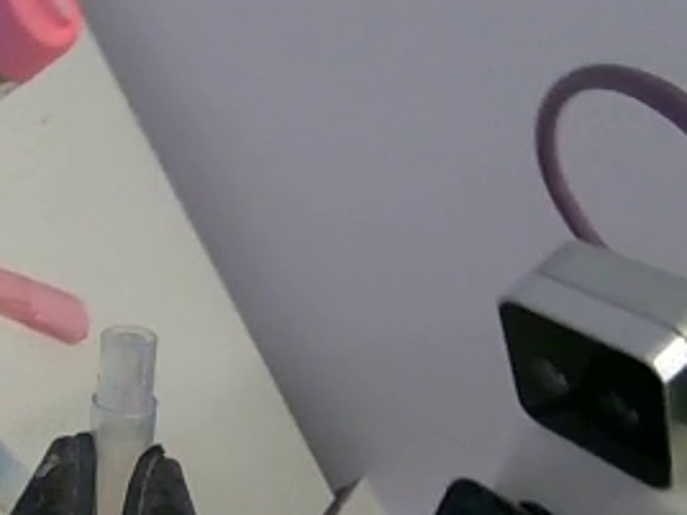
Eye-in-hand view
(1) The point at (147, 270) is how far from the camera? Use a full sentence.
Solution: In camera coordinates, the point at (147, 270) has a depth of 66.8 centimeters.
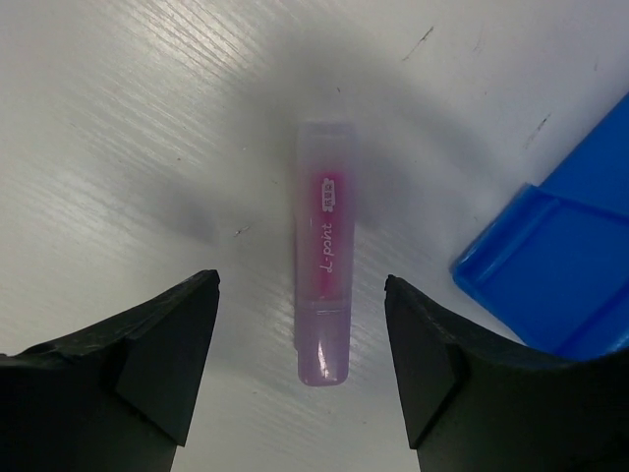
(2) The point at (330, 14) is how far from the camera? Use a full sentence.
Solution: In camera coordinates, the point at (330, 14) has a depth of 14.1 centimeters.
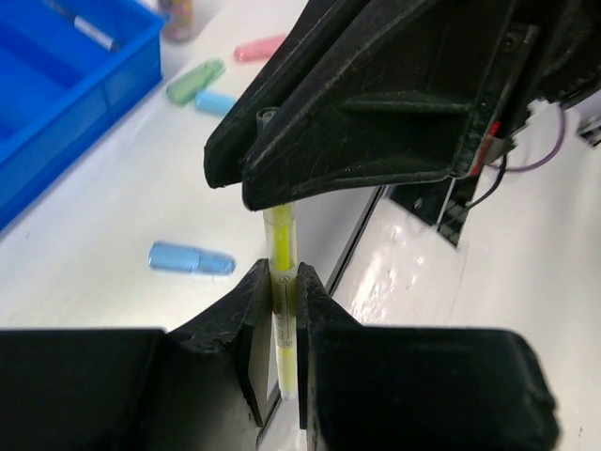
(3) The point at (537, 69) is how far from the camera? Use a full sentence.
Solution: In camera coordinates, the point at (537, 69) has a depth of 11.5 centimeters.
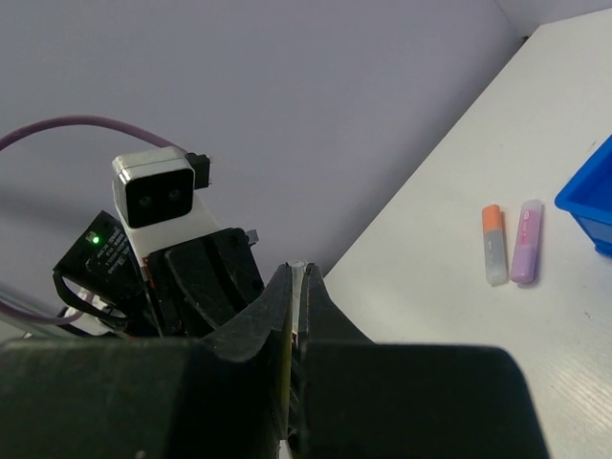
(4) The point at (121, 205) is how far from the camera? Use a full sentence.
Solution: In camera coordinates, the point at (121, 205) has a depth of 22.5 centimeters.
